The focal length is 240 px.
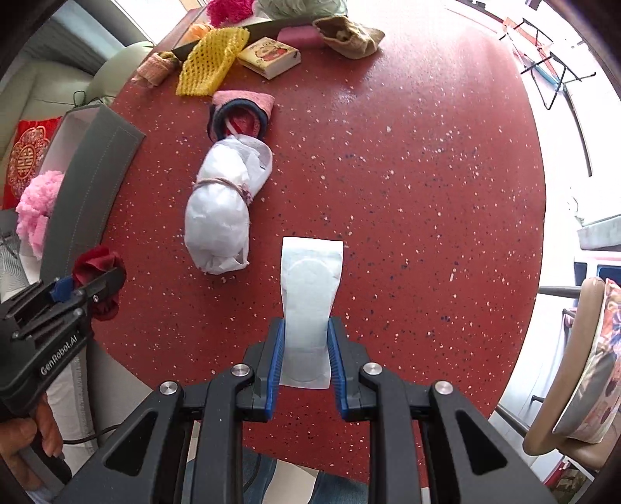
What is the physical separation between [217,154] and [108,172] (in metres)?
0.20

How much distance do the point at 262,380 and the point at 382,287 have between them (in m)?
0.15

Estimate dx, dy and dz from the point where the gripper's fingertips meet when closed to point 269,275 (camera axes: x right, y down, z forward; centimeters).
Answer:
(-3.2, -2.6, 8.6)

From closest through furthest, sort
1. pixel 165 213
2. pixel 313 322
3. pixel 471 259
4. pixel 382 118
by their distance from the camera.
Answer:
1. pixel 313 322
2. pixel 471 259
3. pixel 382 118
4. pixel 165 213

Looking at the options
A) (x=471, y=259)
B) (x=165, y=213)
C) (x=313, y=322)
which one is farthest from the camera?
(x=165, y=213)

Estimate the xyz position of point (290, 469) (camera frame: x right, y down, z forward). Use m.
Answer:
(-0.037, 0.553, 0.466)

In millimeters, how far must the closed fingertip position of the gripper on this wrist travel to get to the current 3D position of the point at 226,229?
96

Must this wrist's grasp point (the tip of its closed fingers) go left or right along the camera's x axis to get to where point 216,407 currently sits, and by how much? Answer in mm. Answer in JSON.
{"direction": "left", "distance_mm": 26}

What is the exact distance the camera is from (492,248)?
0.597ft

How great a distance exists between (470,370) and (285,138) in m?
0.30

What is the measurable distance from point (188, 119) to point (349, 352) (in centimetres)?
32.3

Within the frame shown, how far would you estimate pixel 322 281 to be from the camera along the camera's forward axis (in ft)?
0.41

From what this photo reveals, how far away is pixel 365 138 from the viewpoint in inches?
8.20

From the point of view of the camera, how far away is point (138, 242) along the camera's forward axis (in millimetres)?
242

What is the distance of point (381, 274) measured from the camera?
0.20m

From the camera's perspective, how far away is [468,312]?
0.600 ft

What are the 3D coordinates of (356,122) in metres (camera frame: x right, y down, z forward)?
(0.054, -0.147, 0.210)

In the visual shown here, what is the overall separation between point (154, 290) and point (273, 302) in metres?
0.14

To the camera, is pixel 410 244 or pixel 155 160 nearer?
pixel 410 244

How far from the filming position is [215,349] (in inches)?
8.62

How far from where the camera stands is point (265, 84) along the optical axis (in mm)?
230

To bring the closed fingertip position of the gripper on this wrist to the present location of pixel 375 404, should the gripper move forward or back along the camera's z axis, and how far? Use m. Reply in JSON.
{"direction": "back", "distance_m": 0.066}

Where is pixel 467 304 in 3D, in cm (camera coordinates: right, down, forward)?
(15.3, 3.7, 18.4)

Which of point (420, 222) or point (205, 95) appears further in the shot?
point (205, 95)

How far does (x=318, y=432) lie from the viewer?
0.648 feet

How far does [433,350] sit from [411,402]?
15.4cm

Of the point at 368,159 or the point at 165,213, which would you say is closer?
the point at 368,159
